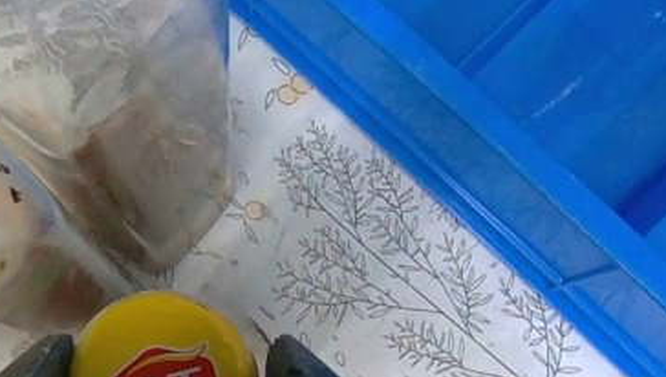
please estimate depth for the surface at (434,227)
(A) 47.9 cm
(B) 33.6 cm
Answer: B
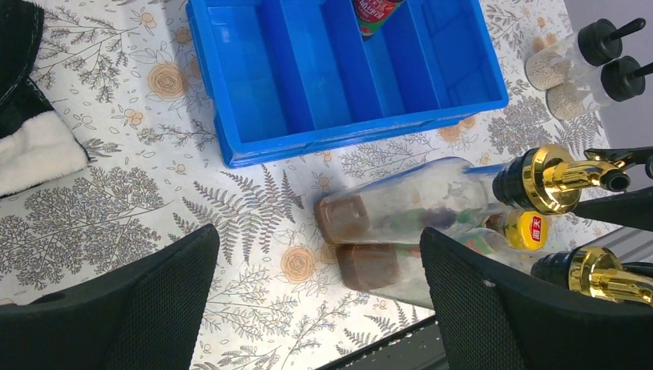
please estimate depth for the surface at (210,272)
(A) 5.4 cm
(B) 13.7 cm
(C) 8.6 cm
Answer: B
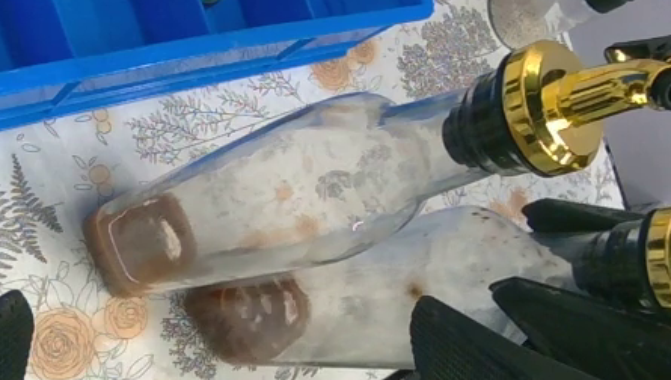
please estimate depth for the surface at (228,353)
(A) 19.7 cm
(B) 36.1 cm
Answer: B
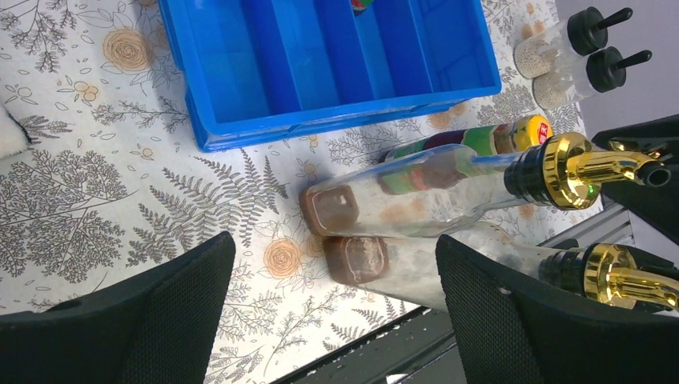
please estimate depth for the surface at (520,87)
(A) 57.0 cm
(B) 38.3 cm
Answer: A
